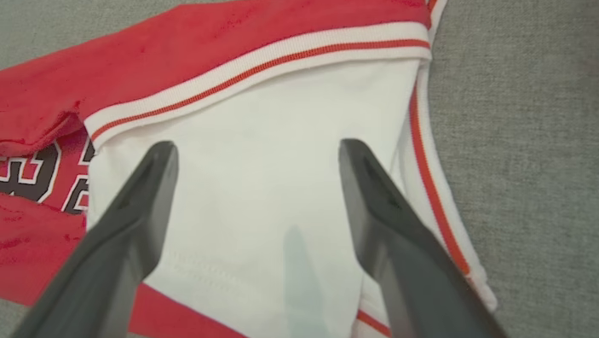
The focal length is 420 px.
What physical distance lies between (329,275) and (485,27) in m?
0.12

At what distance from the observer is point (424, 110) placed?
17.1 cm

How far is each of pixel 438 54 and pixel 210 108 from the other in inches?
4.15

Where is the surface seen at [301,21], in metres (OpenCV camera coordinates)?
(0.001, -0.067, 0.189)

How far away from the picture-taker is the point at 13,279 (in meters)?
0.22

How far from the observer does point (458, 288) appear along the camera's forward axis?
74mm

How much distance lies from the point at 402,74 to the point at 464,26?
0.03 meters

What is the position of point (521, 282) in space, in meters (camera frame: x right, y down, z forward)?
(0.070, 0.036, 0.150)

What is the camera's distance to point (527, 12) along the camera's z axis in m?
0.17

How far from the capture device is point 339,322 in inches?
6.29

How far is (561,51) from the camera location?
0.16m

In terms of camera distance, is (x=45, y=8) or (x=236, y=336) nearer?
(x=236, y=336)

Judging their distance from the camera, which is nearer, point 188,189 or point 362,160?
point 362,160

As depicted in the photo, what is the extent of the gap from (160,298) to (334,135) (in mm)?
105

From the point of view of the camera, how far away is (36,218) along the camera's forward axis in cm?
22.5

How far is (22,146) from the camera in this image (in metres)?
0.23

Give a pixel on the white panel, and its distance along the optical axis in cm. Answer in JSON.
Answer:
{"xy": [276, 154], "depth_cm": 19.0}

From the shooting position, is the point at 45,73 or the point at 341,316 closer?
the point at 341,316
